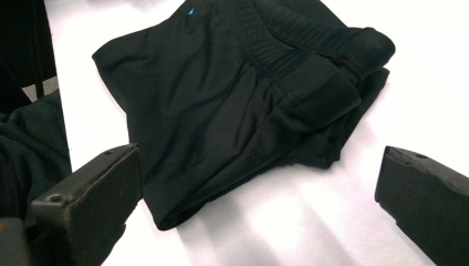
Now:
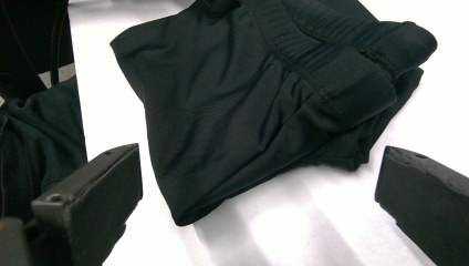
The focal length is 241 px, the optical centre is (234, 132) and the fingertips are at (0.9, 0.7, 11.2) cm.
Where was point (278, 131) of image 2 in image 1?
[252, 134]
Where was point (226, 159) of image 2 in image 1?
[203, 163]
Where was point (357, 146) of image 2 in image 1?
[328, 145]
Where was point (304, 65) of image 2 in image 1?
[275, 71]
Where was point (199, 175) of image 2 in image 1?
[179, 180]
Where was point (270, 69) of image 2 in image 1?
[245, 75]
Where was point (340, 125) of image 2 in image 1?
[310, 126]
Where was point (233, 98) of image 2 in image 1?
[212, 104]
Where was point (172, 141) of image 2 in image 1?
[153, 149]
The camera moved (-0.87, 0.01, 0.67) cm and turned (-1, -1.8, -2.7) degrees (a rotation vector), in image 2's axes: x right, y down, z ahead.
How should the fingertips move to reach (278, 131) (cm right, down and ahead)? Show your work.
In image 1: (252, 134)
Lens distortion: small
With the camera's turn undone = (252, 134) rotated by (1, 1.8, 2.7) degrees = (260, 131)
Disparity in x = 260 - 278 = -18 px
Pixels from centre = 260 - 234 = 26 px
Depth = (focal length * move right - pixels from centre * move ahead) / disparity = (241 * (-0.87) - 26 * 0.67) / (-18) = (-209.67 - 17.42) / (-18) = -227.09 / (-18) = 12.6 cm
Right of the camera = (x - centre x) * depth / focal length = (278 - 234) * 12.6 / 241 = 2.3 cm
Down from the camera = (y - centre y) * depth / focal length = (131 - 132) * 12.6 / 241 = -0.1 cm
From the fingertips = (right, down, depth) - fingertips = (2.3, -0.1, 12.6) - (0.9, 0.7, 11.2) = (1.4, -0.8, 1.4) cm
Between the fingers? no
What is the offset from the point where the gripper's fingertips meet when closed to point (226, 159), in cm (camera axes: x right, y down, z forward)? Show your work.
In image 1: (203, 163)
Lens distortion: small
With the camera's turn undone = (203, 163) rotated by (1, 1.8, 2.7) degrees = (209, 157)
Disparity in x = 209 - 226 = -17 px
Pixels from centre = 209 - 234 = -25 px
Depth = (focal length * move right - pixels from centre * move ahead) / disparity = (241 * (-0.87) - (-25) * 0.67) / (-17) = (-209.67 - (-16.75)) / (-17) = -192.92 / (-17) = 11.3 cm
Right of the camera = (x - centre x) * depth / focal length = (226 - 234) * 11.3 / 241 = -0.4 cm
Down from the camera = (y - centre y) * depth / focal length = (159 - 132) * 11.3 / 241 = 1.3 cm
From the fingertips = (right, down, depth) - fingertips = (-0.4, 1.3, 11.3) - (0.9, 0.7, 11.2) = (-1.3, 0.6, 0.1) cm
Between the fingers? yes
